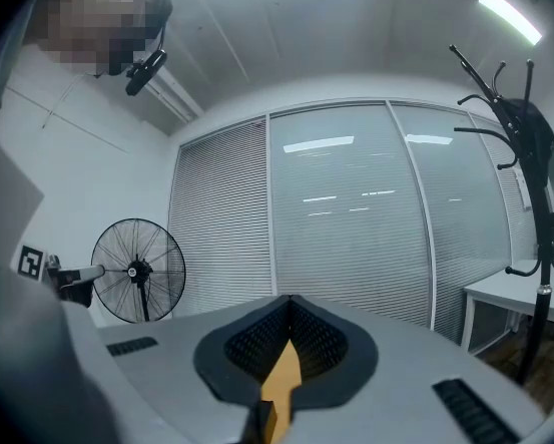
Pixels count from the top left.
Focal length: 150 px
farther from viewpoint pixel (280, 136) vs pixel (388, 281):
pixel (280, 136)
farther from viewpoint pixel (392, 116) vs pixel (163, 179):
pixel (163, 179)
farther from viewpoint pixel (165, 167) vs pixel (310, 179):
pixel (165, 167)
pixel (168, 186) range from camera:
144.1 centimetres
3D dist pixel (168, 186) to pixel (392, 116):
223.9 centimetres
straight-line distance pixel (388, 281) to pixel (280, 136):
135.7 centimetres
